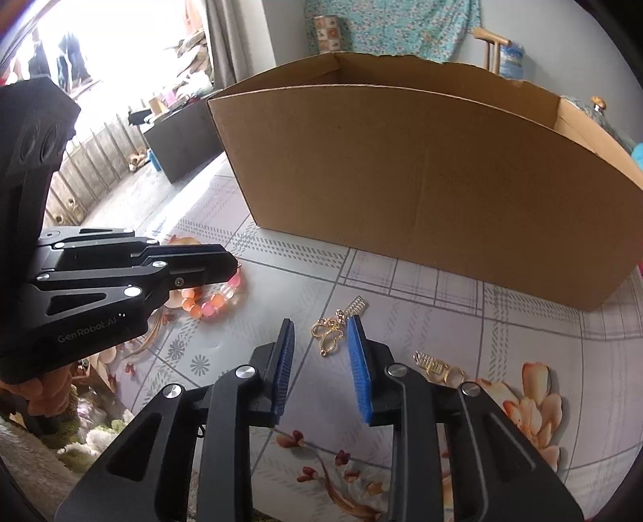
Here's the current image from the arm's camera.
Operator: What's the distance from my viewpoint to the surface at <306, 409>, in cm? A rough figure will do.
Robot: 12 centimeters
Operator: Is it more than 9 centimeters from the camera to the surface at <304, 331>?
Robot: yep
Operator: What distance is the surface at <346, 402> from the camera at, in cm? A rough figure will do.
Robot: 11 centimeters
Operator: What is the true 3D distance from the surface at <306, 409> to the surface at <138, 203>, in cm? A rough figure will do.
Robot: 170 centimeters
